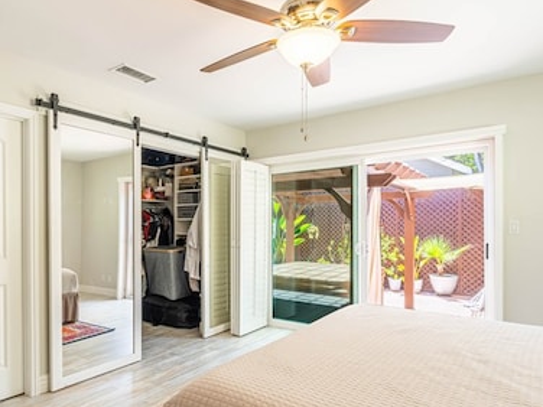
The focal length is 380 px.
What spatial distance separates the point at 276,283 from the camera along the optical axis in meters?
4.77

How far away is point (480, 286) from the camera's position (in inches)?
279

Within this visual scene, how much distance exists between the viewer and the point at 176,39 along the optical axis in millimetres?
2430

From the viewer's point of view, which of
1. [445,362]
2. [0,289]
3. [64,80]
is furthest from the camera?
[64,80]

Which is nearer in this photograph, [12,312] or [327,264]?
[12,312]

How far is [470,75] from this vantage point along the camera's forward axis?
3454mm

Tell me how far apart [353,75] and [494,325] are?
2015mm

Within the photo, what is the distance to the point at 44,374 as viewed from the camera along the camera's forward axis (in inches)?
94.0

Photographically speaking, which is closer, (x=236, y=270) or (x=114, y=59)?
(x=114, y=59)

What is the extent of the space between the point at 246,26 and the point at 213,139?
79.2 inches

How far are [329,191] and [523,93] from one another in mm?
1767

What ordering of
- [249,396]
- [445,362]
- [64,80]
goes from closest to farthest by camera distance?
[249,396] → [445,362] → [64,80]

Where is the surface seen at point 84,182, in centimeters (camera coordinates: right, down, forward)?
(-155, -17, 294)

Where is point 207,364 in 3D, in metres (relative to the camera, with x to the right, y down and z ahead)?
(-0.57, 1.42, 3.20)

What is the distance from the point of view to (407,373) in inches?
57.1

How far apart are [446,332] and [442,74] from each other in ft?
7.13

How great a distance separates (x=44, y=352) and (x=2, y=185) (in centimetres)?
123

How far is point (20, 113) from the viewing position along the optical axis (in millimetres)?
2400

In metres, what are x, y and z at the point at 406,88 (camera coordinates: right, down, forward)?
(1.10, -0.96, 3.66)

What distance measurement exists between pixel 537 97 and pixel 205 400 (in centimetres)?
352

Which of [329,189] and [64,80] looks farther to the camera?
[329,189]

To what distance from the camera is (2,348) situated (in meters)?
2.23

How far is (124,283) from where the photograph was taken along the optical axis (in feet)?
10.5
